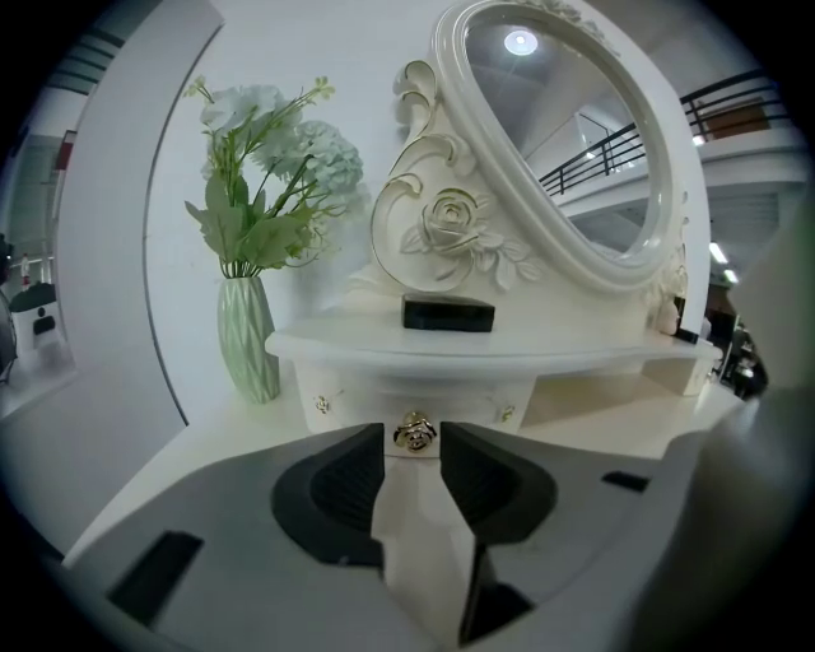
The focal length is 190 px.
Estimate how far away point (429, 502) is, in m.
0.098
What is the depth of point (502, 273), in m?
0.207
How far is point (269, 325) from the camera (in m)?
0.158
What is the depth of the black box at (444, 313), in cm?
12.9
